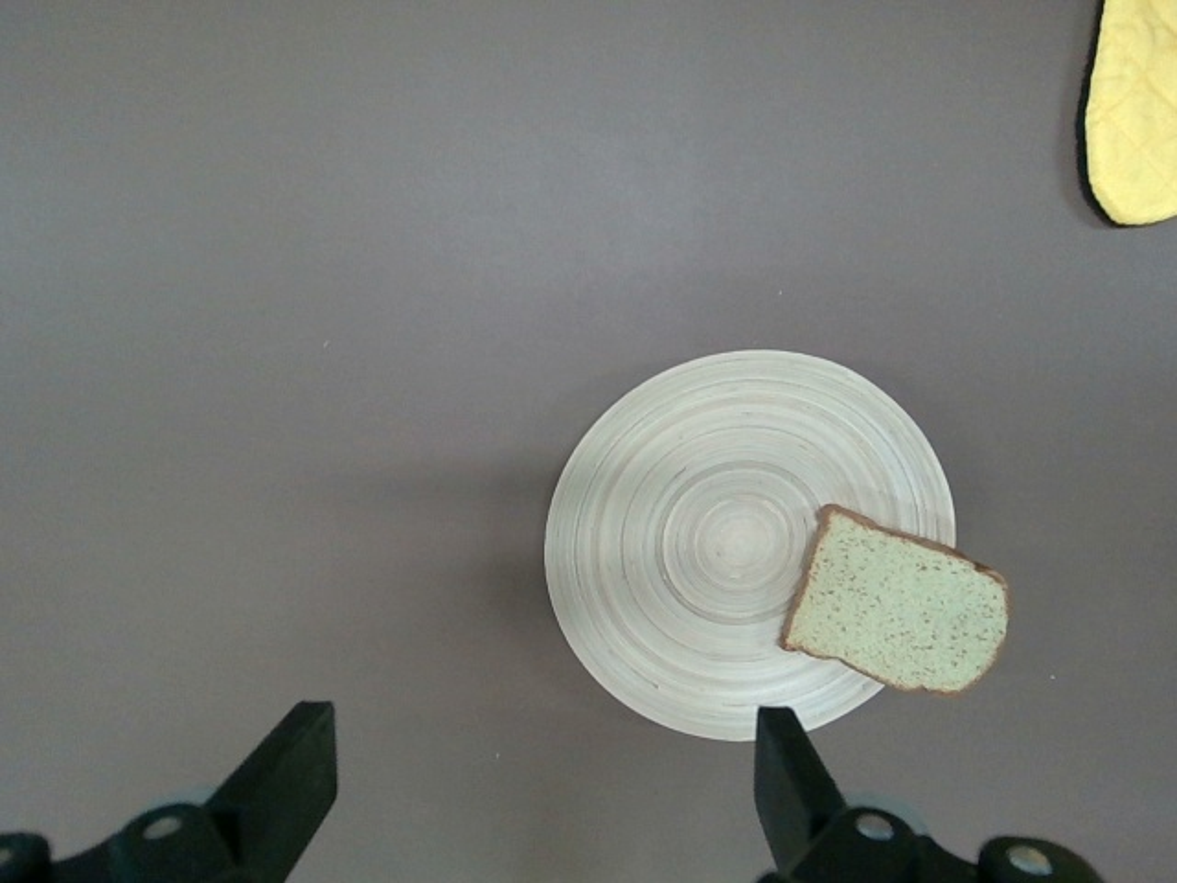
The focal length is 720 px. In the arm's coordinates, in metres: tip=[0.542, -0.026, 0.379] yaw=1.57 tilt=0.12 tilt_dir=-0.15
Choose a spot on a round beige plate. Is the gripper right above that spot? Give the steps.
Round beige plate: pixel (699, 534)
Where the gripper would land: (588, 433)
Gap right in the picture ≈ 0.082 m
Gap up in the picture ≈ -0.082 m
Picture right, in the arm's axes = (cos(yaw), sin(yaw)) = (cos(1.57), sin(1.57)) = (0.001, 1.000)
Picture up, in the arm's axes = (-sin(yaw), cos(yaw)) = (-1.000, 0.001)
Move = gap right × picture right + gap up × picture up = 0.082 × (0.001, 1.000) + (-0.082) × (-1.000, 0.001) = (0.082, 0.082) m
Goal = tip + move = (0.542, -0.026) + (0.082, 0.082) = (0.624, 0.056) m
Distance to move = √(0.082² + 0.082²) = 0.116 m
Lined up (within 0.02 m)? 0.116 ≥ 0.02, so no
